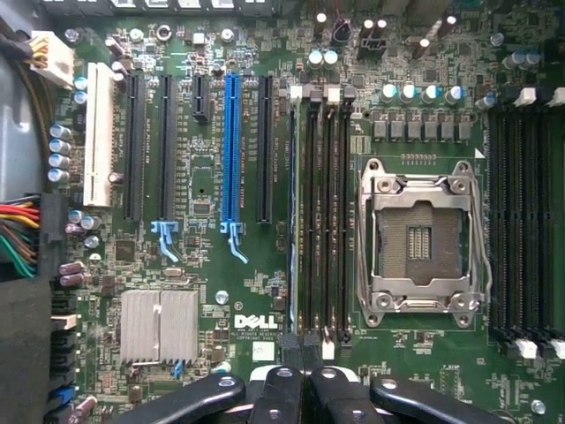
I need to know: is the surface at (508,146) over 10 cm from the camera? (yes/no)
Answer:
yes
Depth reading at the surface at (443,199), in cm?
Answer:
~20.9 cm
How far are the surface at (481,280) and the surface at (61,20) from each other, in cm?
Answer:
~31.3 cm
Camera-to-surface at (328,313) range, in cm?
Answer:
~21.2 cm
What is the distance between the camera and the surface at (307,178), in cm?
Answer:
~21.6 cm
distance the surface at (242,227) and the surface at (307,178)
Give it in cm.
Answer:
~5.0 cm
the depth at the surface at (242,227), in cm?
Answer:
~21.6 cm
